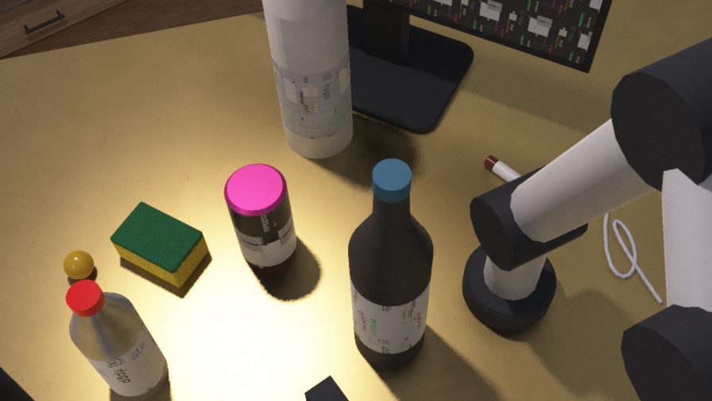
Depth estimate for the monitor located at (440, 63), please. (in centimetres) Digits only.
104.4
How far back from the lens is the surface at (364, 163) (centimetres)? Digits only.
96.8
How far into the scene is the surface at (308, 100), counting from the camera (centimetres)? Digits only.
88.1
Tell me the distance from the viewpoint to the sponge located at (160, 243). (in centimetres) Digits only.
86.4
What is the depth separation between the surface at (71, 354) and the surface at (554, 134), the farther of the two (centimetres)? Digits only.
14.6
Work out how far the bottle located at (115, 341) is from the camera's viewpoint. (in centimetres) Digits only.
70.0
